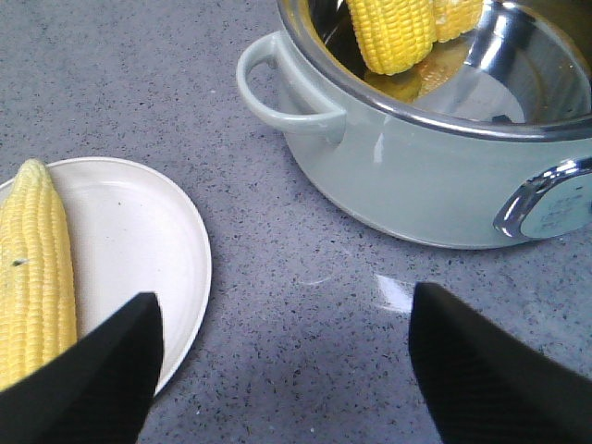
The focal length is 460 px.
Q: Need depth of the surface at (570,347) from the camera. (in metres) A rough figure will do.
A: 0.29
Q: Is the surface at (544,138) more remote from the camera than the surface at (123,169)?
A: No
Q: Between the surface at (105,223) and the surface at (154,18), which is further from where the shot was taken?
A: surface at (154,18)
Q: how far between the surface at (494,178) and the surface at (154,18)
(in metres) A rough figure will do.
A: 0.38
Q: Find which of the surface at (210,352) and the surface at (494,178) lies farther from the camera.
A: surface at (210,352)
